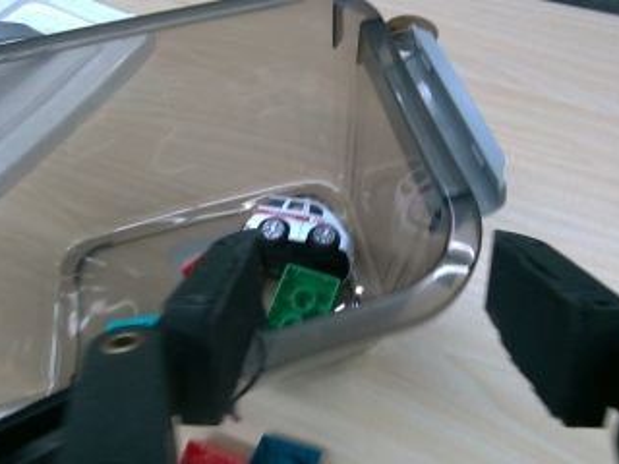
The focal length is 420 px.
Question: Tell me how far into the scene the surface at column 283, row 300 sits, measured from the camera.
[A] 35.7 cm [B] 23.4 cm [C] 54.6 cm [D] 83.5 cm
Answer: B

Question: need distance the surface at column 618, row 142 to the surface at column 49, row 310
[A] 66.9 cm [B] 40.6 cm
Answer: B

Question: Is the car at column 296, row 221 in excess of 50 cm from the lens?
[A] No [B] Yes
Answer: A

